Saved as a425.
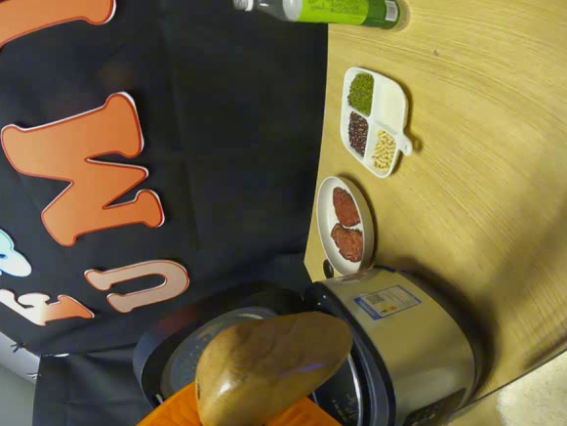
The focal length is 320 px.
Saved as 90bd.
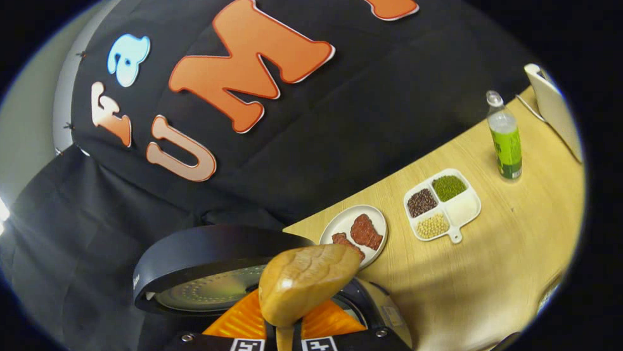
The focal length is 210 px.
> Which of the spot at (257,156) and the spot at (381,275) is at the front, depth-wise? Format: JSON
{"answer": "spot at (381,275)"}
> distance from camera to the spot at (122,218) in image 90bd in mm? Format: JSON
{"answer_mm": 624}
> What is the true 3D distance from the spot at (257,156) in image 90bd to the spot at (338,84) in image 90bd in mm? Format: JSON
{"answer_mm": 325}
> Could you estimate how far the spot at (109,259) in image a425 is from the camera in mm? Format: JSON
{"answer_mm": 720}
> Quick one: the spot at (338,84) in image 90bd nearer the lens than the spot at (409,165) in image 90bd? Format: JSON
{"answer": true}
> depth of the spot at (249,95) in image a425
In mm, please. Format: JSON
{"answer_mm": 563}
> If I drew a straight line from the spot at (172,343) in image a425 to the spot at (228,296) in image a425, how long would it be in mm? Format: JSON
{"answer_mm": 87}
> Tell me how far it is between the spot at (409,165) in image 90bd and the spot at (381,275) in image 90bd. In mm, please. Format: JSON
{"answer_mm": 341}
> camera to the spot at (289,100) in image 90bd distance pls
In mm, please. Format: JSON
{"answer_mm": 465}
